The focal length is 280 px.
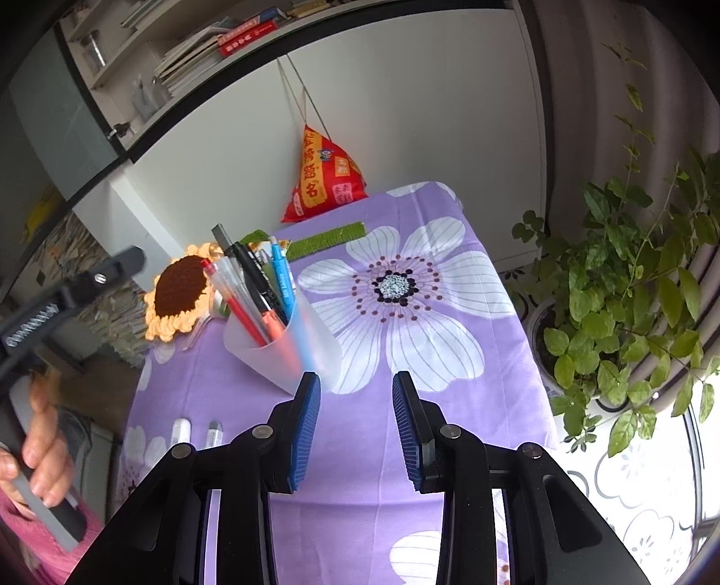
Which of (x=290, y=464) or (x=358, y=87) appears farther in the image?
(x=358, y=87)

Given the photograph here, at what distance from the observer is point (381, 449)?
0.200 meters

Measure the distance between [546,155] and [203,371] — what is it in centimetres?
89.8

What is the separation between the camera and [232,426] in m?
0.262

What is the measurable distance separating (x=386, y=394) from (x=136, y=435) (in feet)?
1.346

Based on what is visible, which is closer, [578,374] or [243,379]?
[243,379]

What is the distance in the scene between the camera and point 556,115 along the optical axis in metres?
0.445

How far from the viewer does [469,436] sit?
0.075 meters

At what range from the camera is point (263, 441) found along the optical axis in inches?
2.80

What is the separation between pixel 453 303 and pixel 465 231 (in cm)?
10.8

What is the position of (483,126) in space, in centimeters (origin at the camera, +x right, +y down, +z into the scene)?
(29.2, -42.3, 49.6)

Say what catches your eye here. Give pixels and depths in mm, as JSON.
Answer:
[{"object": "cup", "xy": [311, 347], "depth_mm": 215}]

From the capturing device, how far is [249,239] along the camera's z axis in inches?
17.55

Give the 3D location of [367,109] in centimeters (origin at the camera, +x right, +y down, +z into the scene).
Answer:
(2.2, -42.0, 47.9)

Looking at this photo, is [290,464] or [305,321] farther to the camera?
[305,321]

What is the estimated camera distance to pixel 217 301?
34.7 cm

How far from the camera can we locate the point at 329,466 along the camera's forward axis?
8.04 inches

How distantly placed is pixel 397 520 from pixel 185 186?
2.576 feet
